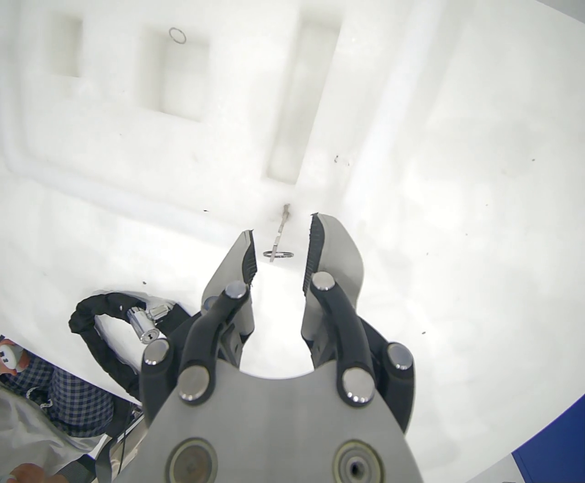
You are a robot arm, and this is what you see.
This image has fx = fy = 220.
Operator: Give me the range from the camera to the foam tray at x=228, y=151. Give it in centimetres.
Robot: 15.0
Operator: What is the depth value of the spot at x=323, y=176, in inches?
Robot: 5.6
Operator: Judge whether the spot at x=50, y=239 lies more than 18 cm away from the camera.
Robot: Yes.
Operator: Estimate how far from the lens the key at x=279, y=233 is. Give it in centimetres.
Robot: 16.2
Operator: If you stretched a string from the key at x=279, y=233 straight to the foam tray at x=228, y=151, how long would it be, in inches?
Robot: 2.6
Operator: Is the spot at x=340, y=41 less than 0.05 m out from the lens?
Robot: No.
